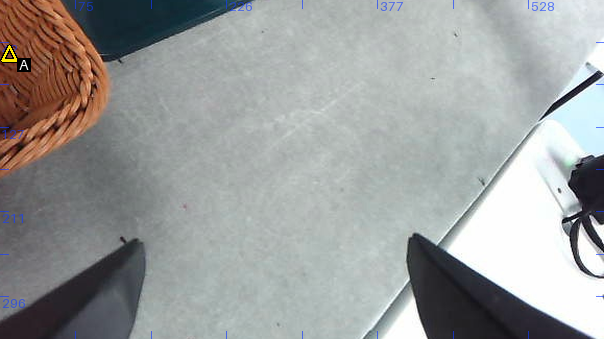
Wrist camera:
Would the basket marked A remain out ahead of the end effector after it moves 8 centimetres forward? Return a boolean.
true
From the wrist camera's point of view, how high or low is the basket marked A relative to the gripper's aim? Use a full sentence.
To line the gripper up with the basket marked A in its own frame, it must move 2.0 centimetres up.
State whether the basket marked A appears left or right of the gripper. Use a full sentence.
The basket marked A is positioned to the gripper's left.
